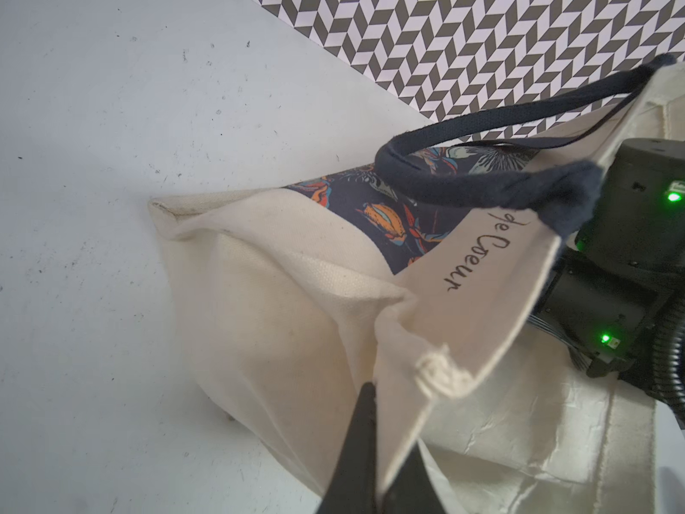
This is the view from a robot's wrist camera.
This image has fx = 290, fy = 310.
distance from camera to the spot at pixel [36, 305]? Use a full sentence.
The distance between the lens and the spot at pixel [36, 305] is 18.2 centimeters.

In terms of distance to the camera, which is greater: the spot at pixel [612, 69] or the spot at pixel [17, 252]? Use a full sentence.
Of the spot at pixel [612, 69] and the spot at pixel [17, 252], the one farther from the camera is the spot at pixel [612, 69].

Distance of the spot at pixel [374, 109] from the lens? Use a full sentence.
The z-distance from the camera to the spot at pixel [374, 109] is 50.2 centimeters.

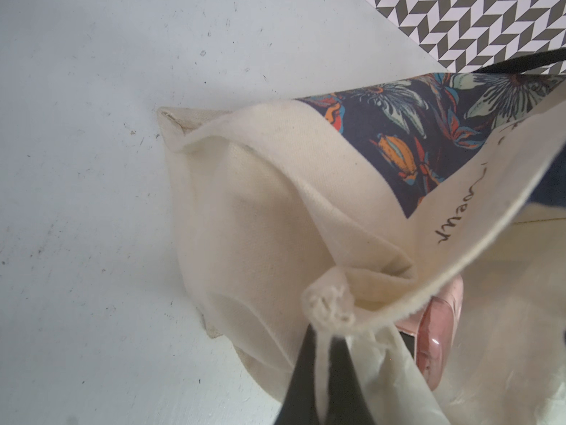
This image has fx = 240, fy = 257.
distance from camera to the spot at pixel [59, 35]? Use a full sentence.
The distance between the lens and the spot at pixel [59, 35] is 20.0 centimeters.

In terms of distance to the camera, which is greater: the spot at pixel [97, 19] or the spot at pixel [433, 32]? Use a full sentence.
Of the spot at pixel [97, 19] and the spot at pixel [433, 32], the one farther from the camera is the spot at pixel [433, 32].

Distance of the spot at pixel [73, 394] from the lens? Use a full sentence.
The z-distance from the camera to the spot at pixel [73, 394] is 14.8 centimeters.

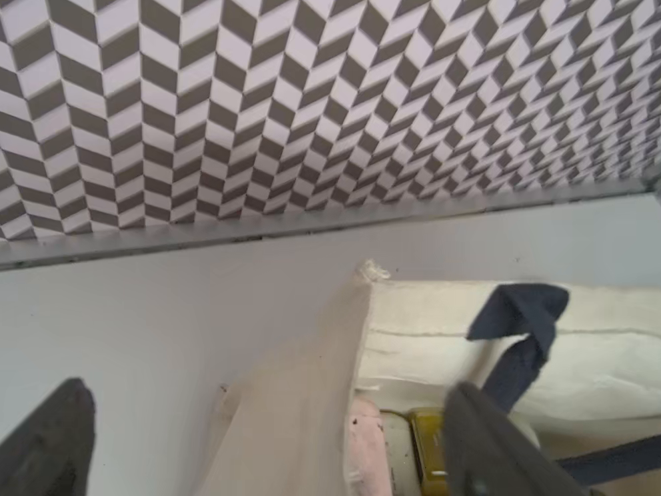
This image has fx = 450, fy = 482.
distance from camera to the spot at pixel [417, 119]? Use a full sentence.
The distance between the lens and the spot at pixel [417, 119] is 45.4 centimeters.

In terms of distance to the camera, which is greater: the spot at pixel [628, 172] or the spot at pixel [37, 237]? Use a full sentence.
Of the spot at pixel [628, 172] and the spot at pixel [37, 237], the one farther from the camera is the spot at pixel [628, 172].

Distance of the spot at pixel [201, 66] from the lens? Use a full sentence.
The z-distance from the camera to the spot at pixel [201, 66] is 29.4 centimeters.

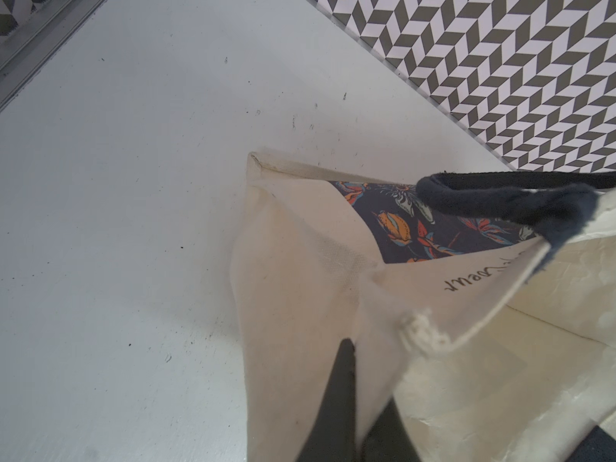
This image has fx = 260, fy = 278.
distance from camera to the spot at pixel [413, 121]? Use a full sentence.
The distance between the lens and the spot at pixel [413, 121] is 43.1 centimeters.

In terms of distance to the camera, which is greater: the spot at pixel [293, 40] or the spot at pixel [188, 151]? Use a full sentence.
Of the spot at pixel [293, 40] and the spot at pixel [188, 151], the one farther from the camera is the spot at pixel [293, 40].

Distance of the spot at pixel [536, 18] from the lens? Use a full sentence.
The z-distance from the camera to the spot at pixel [536, 18] is 31.7 centimeters.

